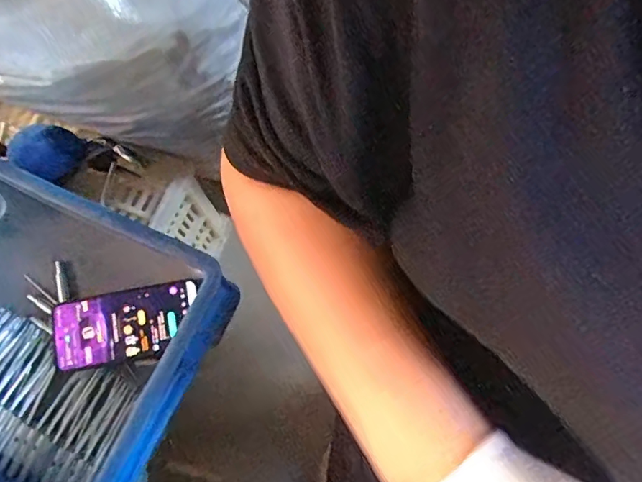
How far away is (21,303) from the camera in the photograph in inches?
22.17

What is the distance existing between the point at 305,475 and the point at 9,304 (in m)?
0.51

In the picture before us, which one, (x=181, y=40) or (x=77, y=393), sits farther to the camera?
(x=77, y=393)

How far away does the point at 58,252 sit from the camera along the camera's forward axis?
1.883 ft

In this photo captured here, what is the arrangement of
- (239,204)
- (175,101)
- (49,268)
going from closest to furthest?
1. (239,204)
2. (175,101)
3. (49,268)

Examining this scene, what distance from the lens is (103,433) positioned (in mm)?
511

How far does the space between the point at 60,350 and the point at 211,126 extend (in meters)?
0.29

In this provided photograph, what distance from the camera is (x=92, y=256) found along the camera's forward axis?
0.59 metres

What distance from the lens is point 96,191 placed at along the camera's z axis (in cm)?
60.4

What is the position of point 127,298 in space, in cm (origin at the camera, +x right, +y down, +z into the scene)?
(-21.4, 6.4, 53.8)

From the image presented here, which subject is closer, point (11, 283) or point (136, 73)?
point (136, 73)

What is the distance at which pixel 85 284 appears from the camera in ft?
1.92

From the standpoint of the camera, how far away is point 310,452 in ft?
2.58

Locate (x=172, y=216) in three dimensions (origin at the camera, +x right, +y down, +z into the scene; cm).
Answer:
(-19.6, -3.2, 64.4)

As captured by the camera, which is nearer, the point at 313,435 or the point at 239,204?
the point at 239,204

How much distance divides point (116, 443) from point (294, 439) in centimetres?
35.2

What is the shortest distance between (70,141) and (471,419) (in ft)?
1.86

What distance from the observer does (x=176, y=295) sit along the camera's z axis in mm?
542

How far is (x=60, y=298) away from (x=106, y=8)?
357mm

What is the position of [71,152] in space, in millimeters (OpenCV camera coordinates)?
(-307, -108, 594)

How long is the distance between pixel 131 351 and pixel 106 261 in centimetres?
13.2

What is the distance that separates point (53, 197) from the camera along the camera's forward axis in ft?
1.40

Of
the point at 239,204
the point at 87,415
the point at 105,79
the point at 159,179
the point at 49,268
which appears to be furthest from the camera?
the point at 159,179
